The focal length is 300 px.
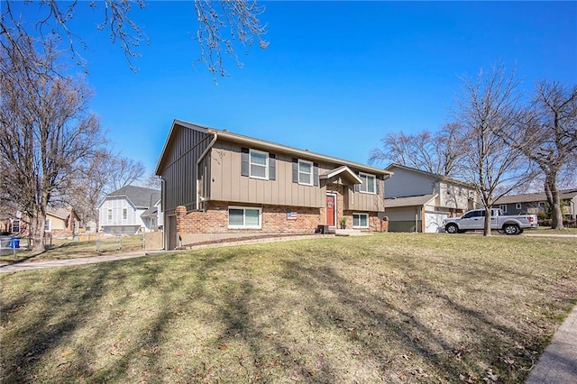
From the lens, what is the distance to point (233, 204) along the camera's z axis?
13.7 m

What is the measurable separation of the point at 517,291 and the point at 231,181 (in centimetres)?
1035

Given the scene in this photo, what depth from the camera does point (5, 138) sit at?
15.2m

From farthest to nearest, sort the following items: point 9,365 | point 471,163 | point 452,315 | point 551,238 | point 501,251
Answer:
point 471,163, point 551,238, point 501,251, point 452,315, point 9,365

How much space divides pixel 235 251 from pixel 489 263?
721 cm

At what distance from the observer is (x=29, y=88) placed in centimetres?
467

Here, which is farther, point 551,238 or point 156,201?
point 156,201

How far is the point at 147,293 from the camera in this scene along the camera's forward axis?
5.49m

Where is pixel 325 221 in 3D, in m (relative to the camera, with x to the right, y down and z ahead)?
(2.16, 1.69, 17.52)

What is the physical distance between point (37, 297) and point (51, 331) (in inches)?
61.8

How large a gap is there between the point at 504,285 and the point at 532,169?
1589 centimetres

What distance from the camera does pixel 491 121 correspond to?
55.9 feet

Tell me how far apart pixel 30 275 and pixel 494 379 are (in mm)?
8661

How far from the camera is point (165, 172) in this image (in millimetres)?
20859

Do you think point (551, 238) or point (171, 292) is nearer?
point (171, 292)

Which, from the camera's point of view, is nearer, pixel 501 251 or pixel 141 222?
pixel 501 251

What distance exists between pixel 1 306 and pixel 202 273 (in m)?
3.29

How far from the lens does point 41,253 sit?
16.1m

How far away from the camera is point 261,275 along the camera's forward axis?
21.8ft

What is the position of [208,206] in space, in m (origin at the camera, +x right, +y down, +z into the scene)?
(-3.42, 0.64, 13.02)

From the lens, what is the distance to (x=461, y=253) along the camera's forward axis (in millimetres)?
9719

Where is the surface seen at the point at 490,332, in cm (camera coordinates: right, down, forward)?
(298, 206, 447)

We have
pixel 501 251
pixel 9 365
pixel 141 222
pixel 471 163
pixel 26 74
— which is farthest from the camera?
pixel 141 222
